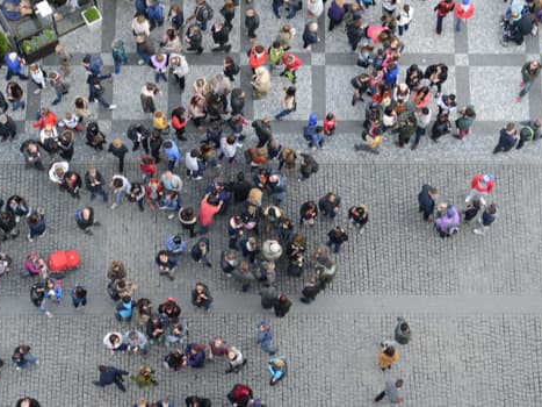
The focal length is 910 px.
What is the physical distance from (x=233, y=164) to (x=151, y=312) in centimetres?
499

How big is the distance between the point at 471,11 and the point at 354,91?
13.0 ft

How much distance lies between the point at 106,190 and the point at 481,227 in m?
9.89

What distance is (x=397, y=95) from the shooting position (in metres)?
24.4

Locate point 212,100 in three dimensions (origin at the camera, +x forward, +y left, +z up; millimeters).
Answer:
(23593, 1500, 2656)

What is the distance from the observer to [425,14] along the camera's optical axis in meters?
26.8

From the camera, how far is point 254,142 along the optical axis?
25084mm

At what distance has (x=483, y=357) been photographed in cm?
2313

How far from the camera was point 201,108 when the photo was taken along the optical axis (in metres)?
23.9

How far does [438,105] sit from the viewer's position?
25305mm

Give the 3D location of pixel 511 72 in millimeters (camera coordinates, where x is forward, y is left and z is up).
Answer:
(26210, -6745, 3675)

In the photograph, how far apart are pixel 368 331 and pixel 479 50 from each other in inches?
352

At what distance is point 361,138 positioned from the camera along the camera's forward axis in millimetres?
25205

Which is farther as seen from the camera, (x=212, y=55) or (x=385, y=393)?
(x=212, y=55)

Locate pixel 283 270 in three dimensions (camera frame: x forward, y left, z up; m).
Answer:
(23.55, -0.32, -1.71)

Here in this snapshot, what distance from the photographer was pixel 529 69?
80.8ft

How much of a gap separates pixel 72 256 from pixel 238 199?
4.45 m

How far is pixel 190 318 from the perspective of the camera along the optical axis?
2301 centimetres

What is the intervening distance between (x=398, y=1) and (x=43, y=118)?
10.4m
